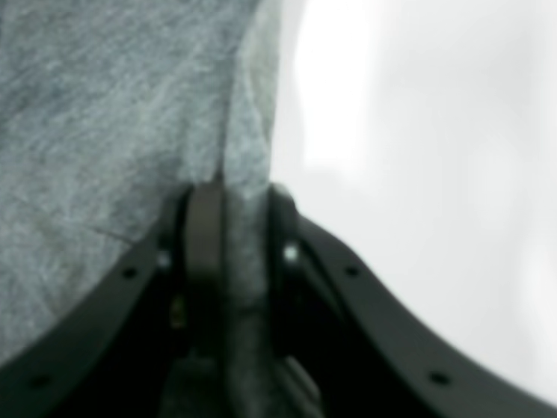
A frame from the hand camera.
[request] Given 20 centimeters, is point (x=299, y=386) nearer the camera than that?
[reply] yes
[request] Can you measure point (x=553, y=152) to point (x=466, y=62)?
[reply] 3.9 centimeters
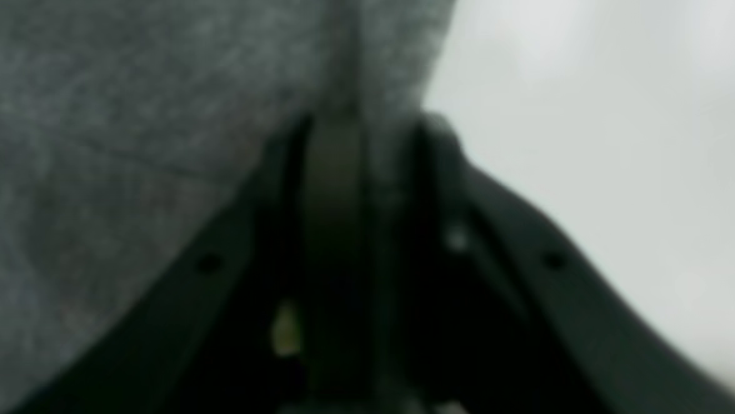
[request] Given 30 centimeters, is point (x=125, y=204) nearer the camera than that?
[reply] yes
[request] Can you measure point (x=684, y=170) to point (x=1, y=78)?
[reply] 13.6 centimeters
